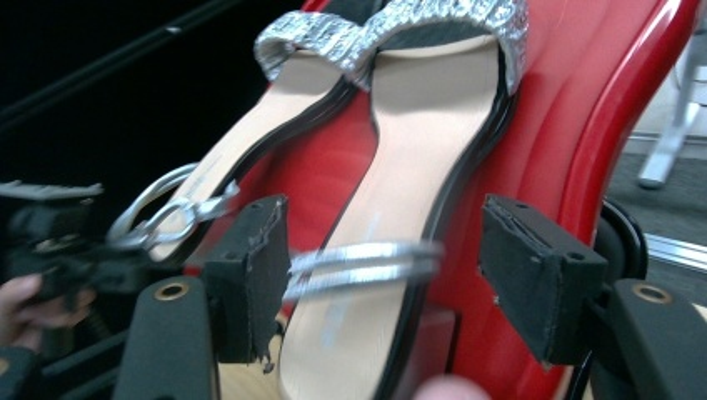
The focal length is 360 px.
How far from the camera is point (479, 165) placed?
0.185 metres

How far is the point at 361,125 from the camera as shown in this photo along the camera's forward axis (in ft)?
0.804

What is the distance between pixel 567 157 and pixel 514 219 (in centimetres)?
8.9

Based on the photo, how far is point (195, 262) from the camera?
0.815ft

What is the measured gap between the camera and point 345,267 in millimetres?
180

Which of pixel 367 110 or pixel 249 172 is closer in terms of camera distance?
pixel 367 110

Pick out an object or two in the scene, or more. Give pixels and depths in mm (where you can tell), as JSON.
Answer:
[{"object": "thin silver ankle strap", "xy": [367, 259], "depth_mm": 175}, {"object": "glittery silver toe band", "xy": [392, 25]}]

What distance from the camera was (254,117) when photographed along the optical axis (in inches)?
10.77

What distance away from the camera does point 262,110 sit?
276 millimetres

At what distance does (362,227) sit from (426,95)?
8.4 cm

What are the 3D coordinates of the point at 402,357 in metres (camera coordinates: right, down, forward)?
(0.022, 0.071, 0.161)

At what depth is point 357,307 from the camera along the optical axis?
0.579 ft

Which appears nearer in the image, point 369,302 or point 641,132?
point 369,302

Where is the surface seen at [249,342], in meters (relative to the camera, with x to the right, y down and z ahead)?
(-0.022, 0.030, 0.075)

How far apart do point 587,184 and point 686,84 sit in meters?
1.655

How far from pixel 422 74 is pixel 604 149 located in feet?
0.337

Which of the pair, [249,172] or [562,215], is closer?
[562,215]

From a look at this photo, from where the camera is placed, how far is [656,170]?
4.211 feet
